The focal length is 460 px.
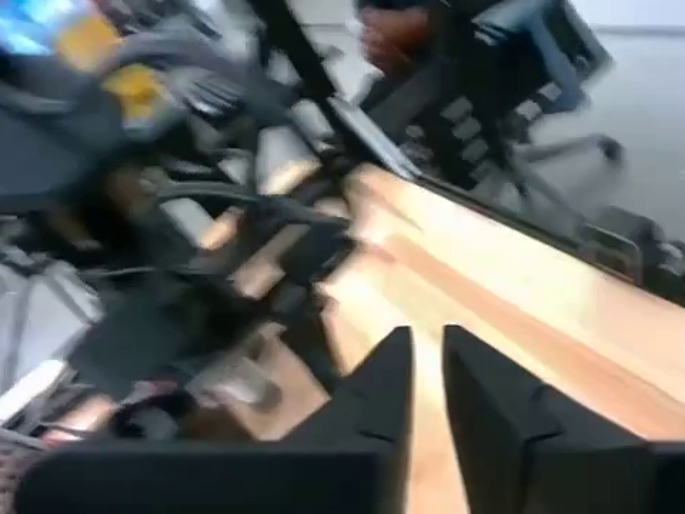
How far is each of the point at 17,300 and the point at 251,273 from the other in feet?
12.336

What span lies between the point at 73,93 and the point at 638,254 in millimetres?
354

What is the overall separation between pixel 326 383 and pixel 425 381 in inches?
6.58

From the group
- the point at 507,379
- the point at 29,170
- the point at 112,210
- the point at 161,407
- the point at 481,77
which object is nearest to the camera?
the point at 507,379

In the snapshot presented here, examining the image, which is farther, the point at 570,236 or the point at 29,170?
the point at 570,236

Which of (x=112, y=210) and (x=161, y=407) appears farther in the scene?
(x=161, y=407)

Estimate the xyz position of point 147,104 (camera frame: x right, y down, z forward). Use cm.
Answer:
(-37.7, -29.6, 93.9)

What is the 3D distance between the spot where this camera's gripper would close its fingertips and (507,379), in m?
0.035

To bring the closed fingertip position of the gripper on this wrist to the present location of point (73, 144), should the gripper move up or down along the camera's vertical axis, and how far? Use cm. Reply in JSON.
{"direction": "up", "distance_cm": 6.5}

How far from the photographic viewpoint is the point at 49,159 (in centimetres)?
19.5

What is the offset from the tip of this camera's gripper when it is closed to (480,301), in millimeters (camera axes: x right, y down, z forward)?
(106, 21, 307)

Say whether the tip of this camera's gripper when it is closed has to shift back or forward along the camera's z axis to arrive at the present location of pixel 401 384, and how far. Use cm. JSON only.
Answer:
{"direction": "back", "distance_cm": 3.4}

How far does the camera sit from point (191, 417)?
9.96 inches

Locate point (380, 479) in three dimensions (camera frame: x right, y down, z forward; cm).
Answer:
(0.3, 1.9, 4.0)

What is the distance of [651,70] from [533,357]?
2.104m

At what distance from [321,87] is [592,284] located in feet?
1.427

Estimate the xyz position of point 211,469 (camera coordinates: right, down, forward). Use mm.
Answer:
(-10, 16, 36)

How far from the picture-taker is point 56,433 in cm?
61.1

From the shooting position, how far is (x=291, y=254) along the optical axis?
0.798 feet

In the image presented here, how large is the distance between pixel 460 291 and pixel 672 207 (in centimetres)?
132.8

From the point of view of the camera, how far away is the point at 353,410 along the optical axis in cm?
6.5

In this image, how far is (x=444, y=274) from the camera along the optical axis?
1.515 ft

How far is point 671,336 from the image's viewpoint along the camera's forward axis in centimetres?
30.6

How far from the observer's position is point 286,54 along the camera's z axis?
0.601 meters

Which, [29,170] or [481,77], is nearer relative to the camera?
[29,170]

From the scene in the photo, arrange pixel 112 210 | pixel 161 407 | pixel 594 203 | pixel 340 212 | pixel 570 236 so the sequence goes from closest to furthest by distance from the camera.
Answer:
pixel 112 210 < pixel 161 407 < pixel 570 236 < pixel 340 212 < pixel 594 203

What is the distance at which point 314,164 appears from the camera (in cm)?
74.8
